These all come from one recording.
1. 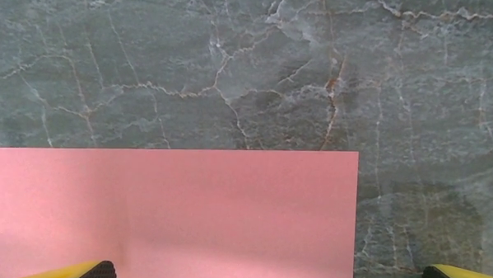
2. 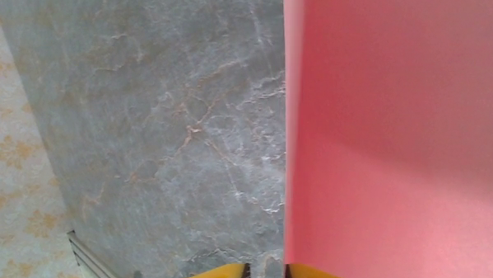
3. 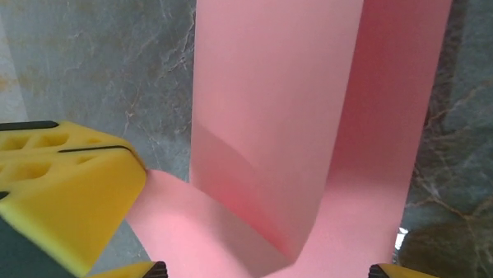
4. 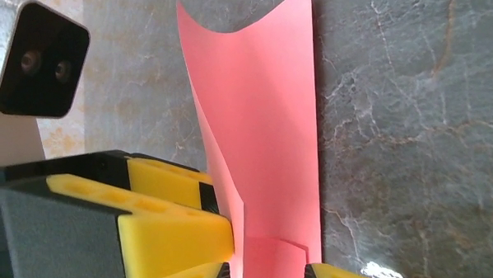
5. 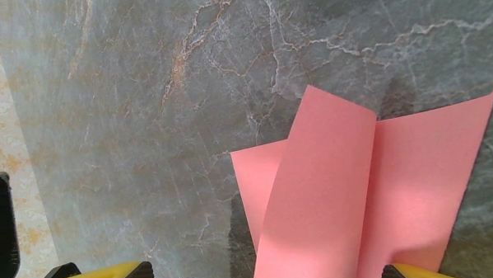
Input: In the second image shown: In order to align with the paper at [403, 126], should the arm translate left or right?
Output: right
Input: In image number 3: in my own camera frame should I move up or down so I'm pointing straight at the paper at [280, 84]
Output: up
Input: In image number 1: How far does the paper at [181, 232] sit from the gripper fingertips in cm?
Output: 3.0 cm
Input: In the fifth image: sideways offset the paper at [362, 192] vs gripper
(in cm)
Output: 2.5 cm to the right
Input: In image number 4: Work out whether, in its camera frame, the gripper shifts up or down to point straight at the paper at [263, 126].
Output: up
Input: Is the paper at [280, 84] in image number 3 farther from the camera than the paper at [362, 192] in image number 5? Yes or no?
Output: yes
